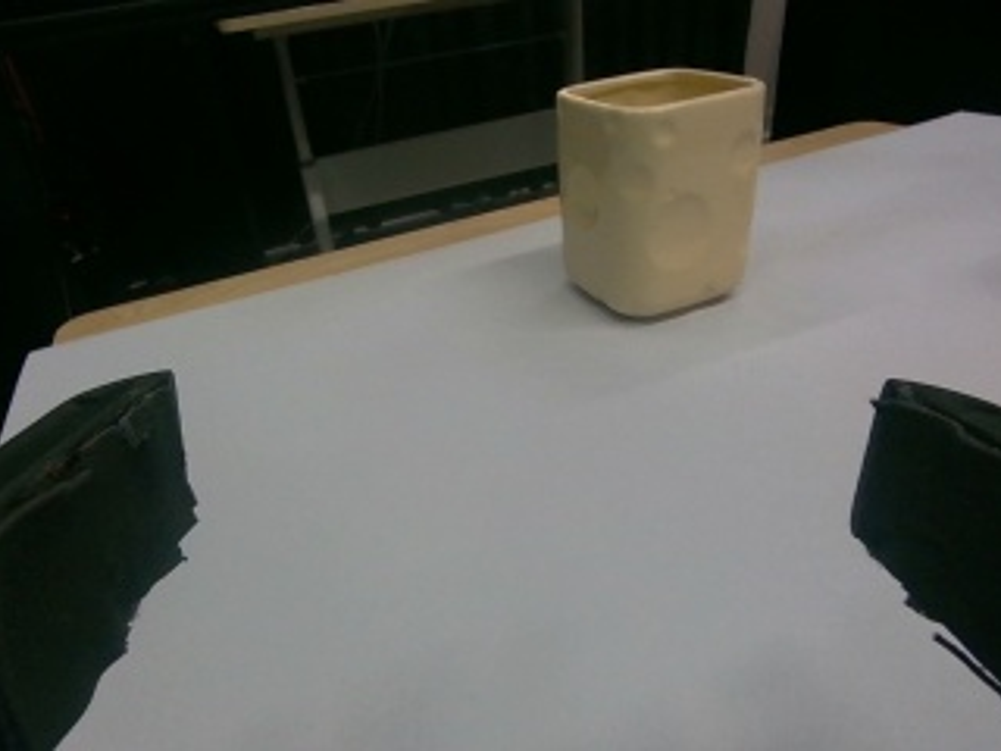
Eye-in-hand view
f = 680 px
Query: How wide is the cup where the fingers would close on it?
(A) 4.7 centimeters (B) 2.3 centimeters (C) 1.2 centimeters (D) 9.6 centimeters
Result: D
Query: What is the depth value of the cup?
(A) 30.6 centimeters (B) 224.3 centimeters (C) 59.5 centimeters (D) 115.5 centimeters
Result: A
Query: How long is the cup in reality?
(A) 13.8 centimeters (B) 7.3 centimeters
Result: A
